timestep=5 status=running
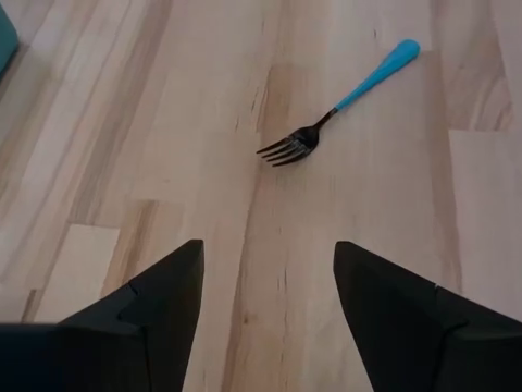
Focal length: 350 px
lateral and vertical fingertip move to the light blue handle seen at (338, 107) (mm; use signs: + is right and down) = [+65, -29]
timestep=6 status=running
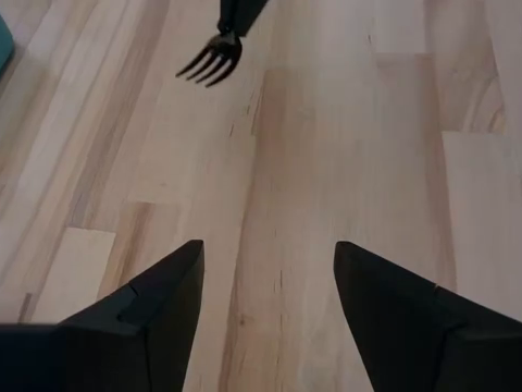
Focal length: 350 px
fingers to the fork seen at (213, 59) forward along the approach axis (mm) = 124
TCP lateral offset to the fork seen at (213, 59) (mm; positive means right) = -27
